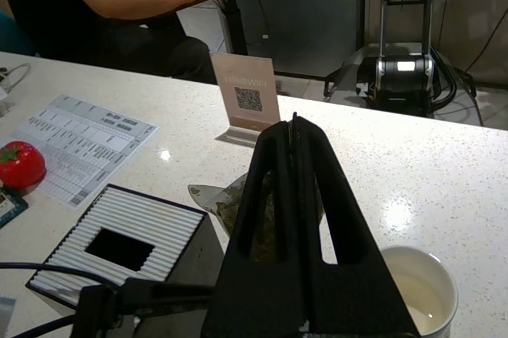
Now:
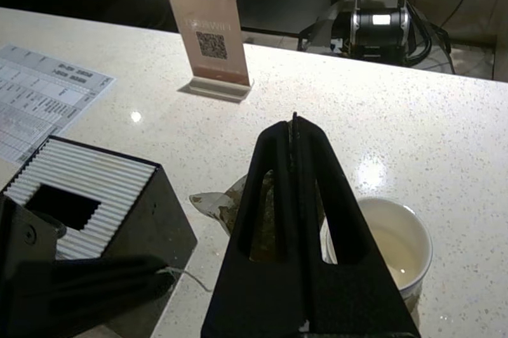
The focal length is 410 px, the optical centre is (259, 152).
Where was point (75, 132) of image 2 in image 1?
[122, 177]
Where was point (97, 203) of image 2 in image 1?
[152, 247]
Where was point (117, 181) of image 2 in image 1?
[169, 227]
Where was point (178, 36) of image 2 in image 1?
[216, 88]
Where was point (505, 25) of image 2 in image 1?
out of view
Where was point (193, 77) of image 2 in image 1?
[230, 126]
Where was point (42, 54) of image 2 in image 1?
[91, 104]
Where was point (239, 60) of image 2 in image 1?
[273, 112]
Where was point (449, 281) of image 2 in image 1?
[476, 328]
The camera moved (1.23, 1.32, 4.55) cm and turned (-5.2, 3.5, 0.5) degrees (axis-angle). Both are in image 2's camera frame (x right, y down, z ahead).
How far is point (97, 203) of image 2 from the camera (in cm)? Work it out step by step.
Same point in image 1: (152, 247)
Lens distortion: small
Corrected for the turn = (152, 247) rotated by (5.2, -3.5, -0.5) degrees = (128, 211)
Parallax in x = 128 - 97 = 31 px
Pixels from centre = 128 - 259 = -131 px
Depth = (focal length * move right - pixels from centre * move ahead) / parallax = (410 * 1.23 - (-131) * 4.55) / 31 = (504.3 - (-596.05)) / 31 = 1100.35 / 31 = 35.5 cm
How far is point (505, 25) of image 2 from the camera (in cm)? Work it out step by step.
Same point in image 1: out of view, so can't triangulate
Depth ≈ 162.5 cm
